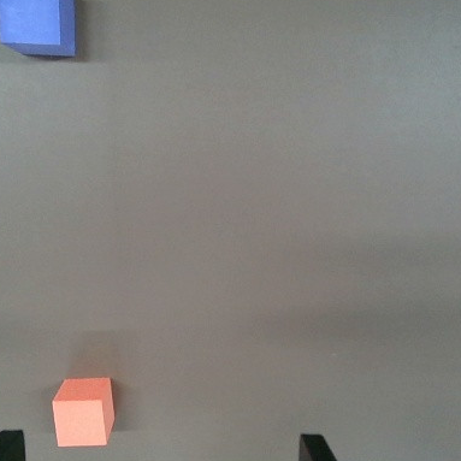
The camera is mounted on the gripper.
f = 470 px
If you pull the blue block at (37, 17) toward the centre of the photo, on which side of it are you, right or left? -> right
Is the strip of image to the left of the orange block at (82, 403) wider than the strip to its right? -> no
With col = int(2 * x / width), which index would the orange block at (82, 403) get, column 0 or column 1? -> column 0
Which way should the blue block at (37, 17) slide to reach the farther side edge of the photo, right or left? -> right
